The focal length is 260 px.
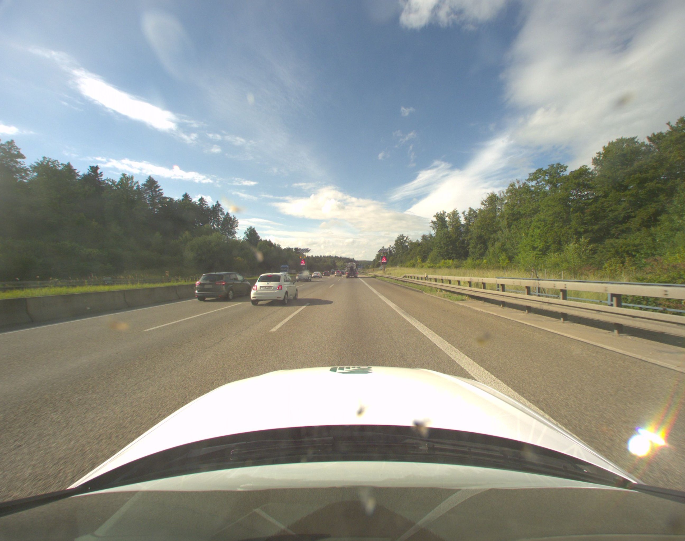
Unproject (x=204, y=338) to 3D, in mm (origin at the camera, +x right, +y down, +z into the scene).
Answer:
(-3395, 1621, 6082)

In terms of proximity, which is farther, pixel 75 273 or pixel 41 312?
pixel 75 273

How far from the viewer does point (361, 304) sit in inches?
482

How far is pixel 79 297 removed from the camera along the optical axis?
986 cm

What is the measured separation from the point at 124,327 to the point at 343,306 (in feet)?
24.6

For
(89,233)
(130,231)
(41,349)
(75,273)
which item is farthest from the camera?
(130,231)

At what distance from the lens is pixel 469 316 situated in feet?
28.7

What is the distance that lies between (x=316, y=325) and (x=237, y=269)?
78.2 m

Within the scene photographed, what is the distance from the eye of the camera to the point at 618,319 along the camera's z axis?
16.3 ft

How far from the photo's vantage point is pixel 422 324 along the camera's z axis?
7.28 meters

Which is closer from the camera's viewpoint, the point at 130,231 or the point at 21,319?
the point at 21,319

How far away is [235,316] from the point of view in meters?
9.20

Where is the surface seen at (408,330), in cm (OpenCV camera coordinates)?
(154, 154, 647)

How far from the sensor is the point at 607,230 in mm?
43049

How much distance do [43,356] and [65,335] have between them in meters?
2.27

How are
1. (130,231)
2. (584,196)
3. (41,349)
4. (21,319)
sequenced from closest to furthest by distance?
(41,349), (21,319), (584,196), (130,231)

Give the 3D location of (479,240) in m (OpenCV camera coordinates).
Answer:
(39.22, -8.39, 76.06)

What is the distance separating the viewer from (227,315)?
9662 millimetres

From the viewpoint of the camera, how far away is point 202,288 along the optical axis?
12.6 m

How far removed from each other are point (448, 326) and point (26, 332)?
38.4 ft

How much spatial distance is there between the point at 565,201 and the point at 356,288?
1697 inches

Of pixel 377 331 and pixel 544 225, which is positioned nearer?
pixel 377 331

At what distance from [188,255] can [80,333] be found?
194 ft
